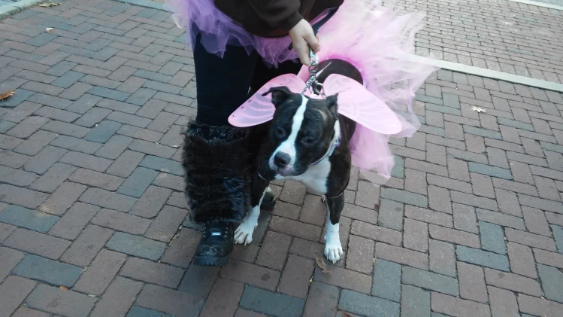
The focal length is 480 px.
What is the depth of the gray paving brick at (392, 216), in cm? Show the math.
Edges: (390, 200), (390, 228)
Real size ≈ 20.1 cm
Size in pixels = 228 - 200 = 28 px
Depth = focal length × real size / size in pixels = 480 × 20.1 / 28 = 344.6 cm
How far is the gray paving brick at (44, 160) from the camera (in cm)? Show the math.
Edges: (23, 169), (66, 151)
Real size ≈ 33.1 cm
Size in pixels = √((66 - 23)² + (169 - 151)²) = 47 px
Depth = focal length × real size / size in pixels = 480 × 33.1 / 47 = 338.0 cm
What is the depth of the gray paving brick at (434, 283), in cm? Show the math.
Edges: (402, 274), (458, 288)
Real size ≈ 35.1 cm
Size in pixels = √((458 - 402)² + (288 - 274)²) = 58 px
Depth = focal length × real size / size in pixels = 480 × 35.1 / 58 = 290.5 cm
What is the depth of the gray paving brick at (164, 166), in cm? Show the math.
Edges: (140, 162), (182, 171)
Real size ≈ 31.9 cm
Size in pixels = √((182 - 140)² + (171 - 162)²) = 43 px
Depth = focal length × real size / size in pixels = 480 × 31.9 / 43 = 356.1 cm
